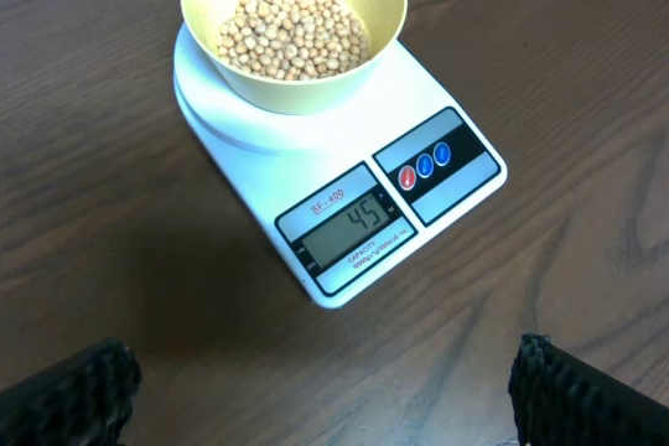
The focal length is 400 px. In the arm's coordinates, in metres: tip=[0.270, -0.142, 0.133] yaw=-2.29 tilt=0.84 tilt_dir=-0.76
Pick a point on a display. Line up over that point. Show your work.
Display: at (362, 218)
Where the gripper would land: (315, 377)
Error right in the picture ~ 0.026 m
Error up in the picture ~ 0.088 m
Picture right, in the arm's axes = (cos(yaw), sin(yaw)) = (cos(-2.29), sin(-2.29)) = (-0.659, -0.752)
Picture up, in the arm's axes = (-sin(yaw), cos(yaw)) = (0.752, -0.659)
Move = error right * picture right + error up * picture up = 0.026 * (-0.659, -0.752) + 0.088 * (0.752, -0.659) = (0.049, -0.078) m
Target = tip + move = (0.270, -0.142) + (0.049, -0.078) = (0.319, -0.220) m
Distance to move = sqrt(0.049**2 + (-0.078)**2) = 0.092 m
Lined up before the move (within 0.02 m)? 0.092 >= 0.02, so no
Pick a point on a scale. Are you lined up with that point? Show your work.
Scale: at (356, 177)
Where the gripper would land: (315, 377)
Error right in the picture ~ 0.022 m
Error up in the picture ~ 0.113 m
Picture right, in the arm's axes = (cos(yaw), sin(yaw)) = (cos(-2.29), sin(-2.29)) = (-0.659, -0.752)
Picture up, in the arm's axes = (-sin(yaw), cos(yaw)) = (0.752, -0.659)
Move = error right * picture right + error up * picture up = 0.022 * (-0.659, -0.752) + 0.113 * (0.752, -0.659) = (0.070, -0.091) m
Target = tip + move = (0.270, -0.142) + (0.070, -0.091) = (0.340, -0.233) m
Distance to move = sqrt(0.070**2 + (-0.091)**2) = 0.115 m
Lined up (within 0.02 m)? 0.115 >= 0.02, so no
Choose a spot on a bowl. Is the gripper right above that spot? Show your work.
Bowl: at (281, 97)
Where the gripper would land: (315, 377)
Error right in the picture ~ -0.021 m
Error up in the picture ~ 0.133 m
Picture right, in the arm's axes = (cos(yaw), sin(yaw)) = (cos(-2.29), sin(-2.29)) = (-0.659, -0.752)
Picture up, in the arm's axes = (-sin(yaw), cos(yaw)) = (0.752, -0.659)
Move = error right * picture right + error up * picture up = -0.021 * (-0.659, -0.752) + 0.133 * (0.752, -0.659) = (0.114, -0.072) m
Target = tip + move = (0.270, -0.142) + (0.114, -0.072) = (0.384, -0.214) m
Distance to move = sqrt(0.114**2 + (-0.072)**2) = 0.135 m
Lined up (within 0.02 m)? 0.135 >= 0.02, so no
